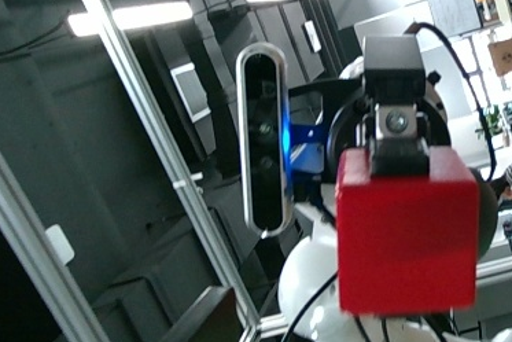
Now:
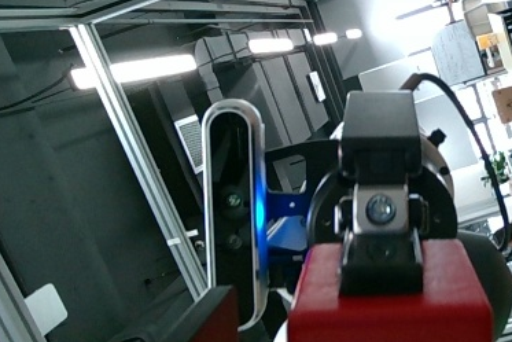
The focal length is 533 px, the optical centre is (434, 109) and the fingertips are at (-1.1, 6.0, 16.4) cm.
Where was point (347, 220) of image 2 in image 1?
[370, 131]
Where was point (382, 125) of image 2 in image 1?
[395, 60]
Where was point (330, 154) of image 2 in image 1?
[344, 90]
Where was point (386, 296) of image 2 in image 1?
[403, 176]
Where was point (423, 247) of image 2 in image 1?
[428, 148]
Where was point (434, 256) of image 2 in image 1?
[436, 155]
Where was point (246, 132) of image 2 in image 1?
[273, 71]
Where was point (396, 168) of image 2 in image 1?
[406, 92]
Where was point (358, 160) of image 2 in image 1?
[378, 86]
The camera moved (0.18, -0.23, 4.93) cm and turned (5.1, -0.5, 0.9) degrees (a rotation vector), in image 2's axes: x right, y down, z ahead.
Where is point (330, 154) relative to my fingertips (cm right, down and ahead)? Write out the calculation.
In image 1: (344, 90)
Lens distortion: small
Corrected for the turn = (344, 90) rotated by (-5.1, 0.5, -0.9) degrees = (349, 139)
Shift in x = 349 - 330 = 19 px
Pixels from centre = 349 - 434 = -85 px
Depth = (focal length · move right - pixels from centre · move ahead) / shift = (533 · 0.18 - (-85) · 4.93) / 19 = (95.94 - (-419.05)) / 19 = 514.99 / 19 = 27.1 cm
Right of the camera = (x - centre x) · depth / focal length = (330 - 434) · 27.1 / 533 = -5.3 cm
Down from the camera = (y - centre y) · depth / focal length = (154 - 109) · 27.1 / 533 = 2.3 cm
Offset = (right, down, depth) - fingertips = (-5.3, 2.3, 27.1) - (-1.1, 6.0, 16.4) = (-4.2, -3.7, 10.7) cm
Between the fingers? no
